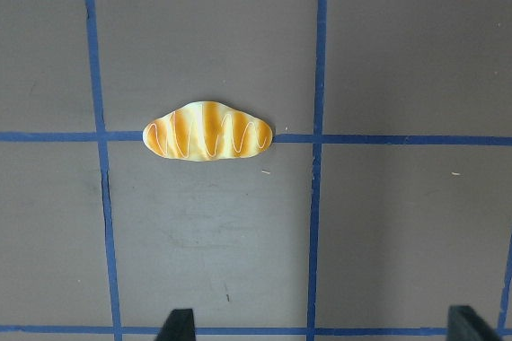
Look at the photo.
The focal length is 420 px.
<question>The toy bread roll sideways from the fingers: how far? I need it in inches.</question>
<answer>left 4.0</answer>
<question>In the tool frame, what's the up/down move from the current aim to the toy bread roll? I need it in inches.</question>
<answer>up 2.5</answer>
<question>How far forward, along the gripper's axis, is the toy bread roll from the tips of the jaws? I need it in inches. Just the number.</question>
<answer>11.4</answer>
